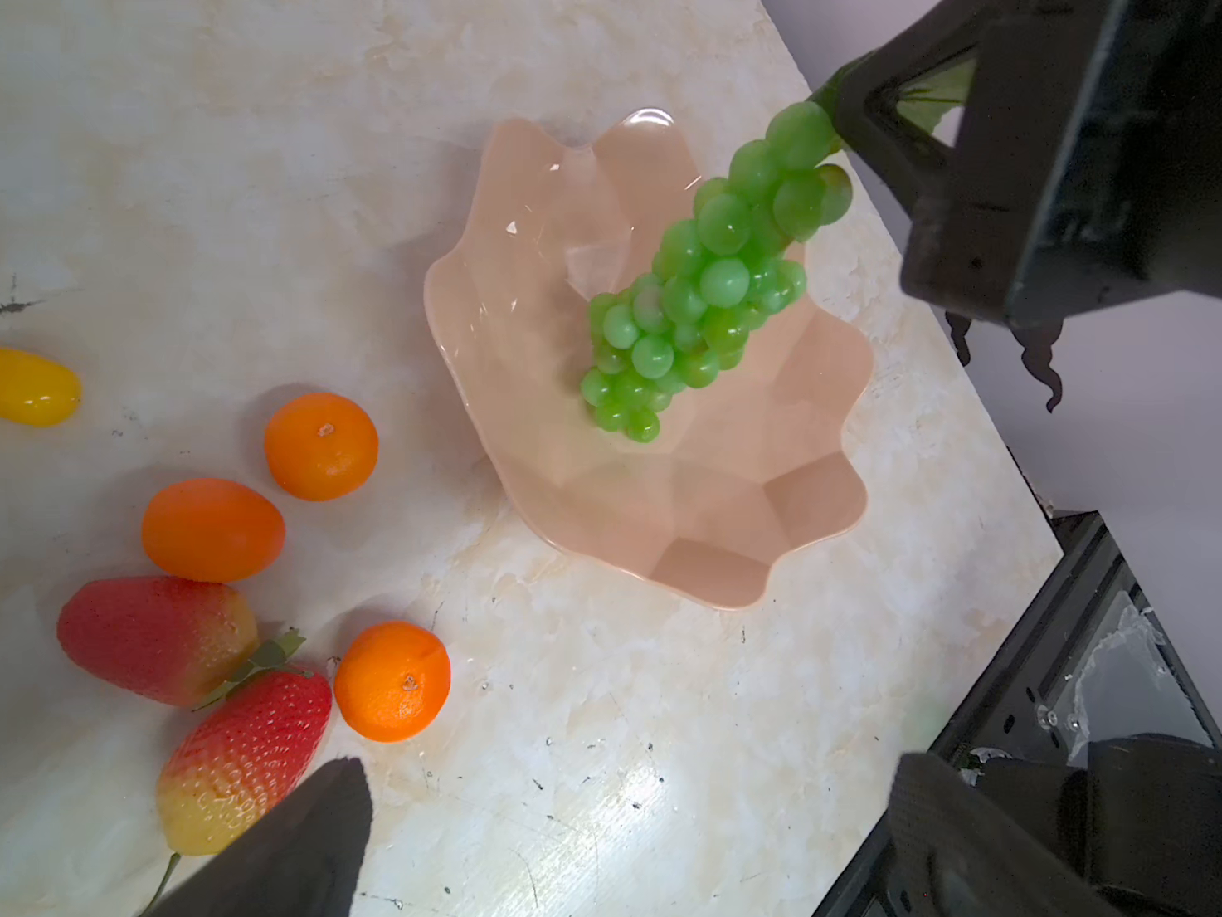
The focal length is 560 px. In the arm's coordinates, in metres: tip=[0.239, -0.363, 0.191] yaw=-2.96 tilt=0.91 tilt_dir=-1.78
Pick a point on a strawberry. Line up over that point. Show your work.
Strawberry: at (243, 750)
Going straight down, the gripper lands at: (447, 734)
Gap right in the picture ≈ -0.071 m
Gap up in the picture ≈ -0.001 m
Picture right, in the arm's axes = (cos(yaw), sin(yaw)) = (cos(-2.96), sin(-2.96)) = (-0.984, -0.181)
Picture up, in the arm's axes = (-sin(yaw), cos(yaw)) = (0.181, -0.984)
Move = gap right · picture right + gap up · picture up = -0.071 · (-0.984, -0.181) + (-0.001) · (0.181, -0.984) = (0.070, 0.014) m
Target = tip + move = (0.239, -0.363) + (0.070, 0.014) = (0.309, -0.349) m
Distance to move = √(0.070² + 0.014²) = 0.071 m
Lined up before moving (within 0.02 m)? 0.071 ≥ 0.02, so no
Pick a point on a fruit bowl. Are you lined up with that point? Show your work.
Fruit bowl: at (691, 551)
Going straight down, the gripper lands at: (447, 734)
Gap right in the picture ≈ 0.104 m
Gap up in the picture ≈ 0.078 m
Picture right, in the arm's axes = (cos(yaw), sin(yaw)) = (cos(-2.96), sin(-2.96)) = (-0.984, -0.181)
Picture up, in the arm's axes = (-sin(yaw), cos(yaw)) = (0.181, -0.984)
Move = gap right · picture right + gap up · picture up = 0.104 · (-0.984, -0.181) + 0.078 · (0.181, -0.984) = (-0.088, -0.096) m
Target = tip + move = (0.239, -0.363) + (-0.088, -0.096) = (0.151, -0.459) m
Distance to move = √((-0.088)² + (-0.096)²) = 0.130 m
Lined up (within 0.02 m)? 0.130 ≥ 0.02, so no
